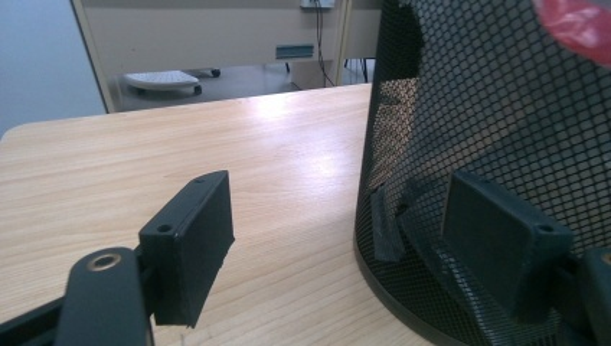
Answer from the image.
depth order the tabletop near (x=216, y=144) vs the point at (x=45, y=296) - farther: tabletop near (x=216, y=144)
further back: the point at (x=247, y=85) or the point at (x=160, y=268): point at (x=247, y=85)
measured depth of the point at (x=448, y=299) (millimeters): 190
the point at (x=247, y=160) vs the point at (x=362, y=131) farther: point at (x=362, y=131)
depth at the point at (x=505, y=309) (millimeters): 75
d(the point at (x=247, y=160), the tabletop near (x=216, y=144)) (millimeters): 53
